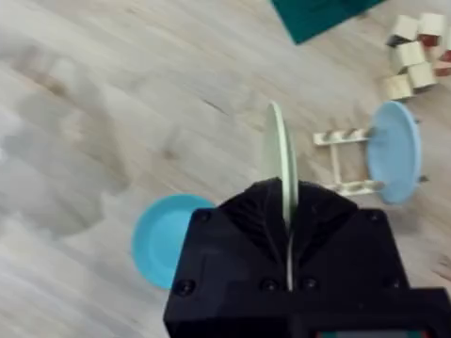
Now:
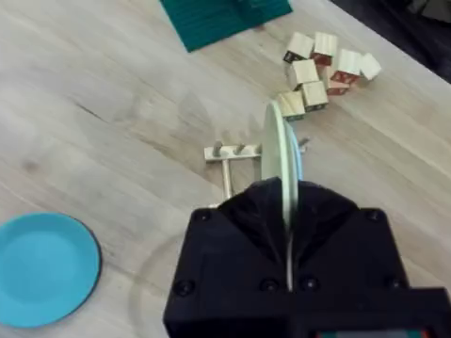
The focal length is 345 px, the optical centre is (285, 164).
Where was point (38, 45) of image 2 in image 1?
[170, 50]
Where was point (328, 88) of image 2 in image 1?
[436, 69]
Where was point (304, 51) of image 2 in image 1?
[410, 33]
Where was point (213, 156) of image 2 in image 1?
[322, 141]
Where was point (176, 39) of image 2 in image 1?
[284, 32]
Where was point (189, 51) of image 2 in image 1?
[297, 43]
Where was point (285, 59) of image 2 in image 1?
[389, 44]
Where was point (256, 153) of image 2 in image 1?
[363, 137]
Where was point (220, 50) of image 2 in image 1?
[325, 40]
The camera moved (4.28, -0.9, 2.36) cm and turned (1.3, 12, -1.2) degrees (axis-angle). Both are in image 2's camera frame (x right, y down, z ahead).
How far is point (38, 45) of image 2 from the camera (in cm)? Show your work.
In image 1: (170, 50)
Lens distortion: small
Without the rotation = (170, 50) rotated by (-1.3, -12, 1.2) degrees = (86, 44)
Disparity in x = 86 - 38 = 48 px
Pixels from centre = 86 - 285 = -199 px
Depth = (focal length * move right - pixels from centre * move ahead) / disparity = (345 * 4.28 - (-199) * 2.36) / 48 = (1476.6 - (-469.64)) / 48 = 1946.24 / 48 = 40.5 cm
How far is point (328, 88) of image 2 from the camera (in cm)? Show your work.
In image 1: (436, 69)
Lens distortion: small
Without the rotation = (436, 69) rotated by (-1.3, -12, 1.2) degrees = (357, 85)
Disparity in x = 357 - 328 = 29 px
Pixels from centre = 357 - 285 = 72 px
Depth = (focal length * move right - pixels from centre * move ahead) / disparity = (345 * 4.28 - 72 * 2.36) / 29 = (1476.6 - 169.92) / 29 = 1306.68 / 29 = 45.1 cm
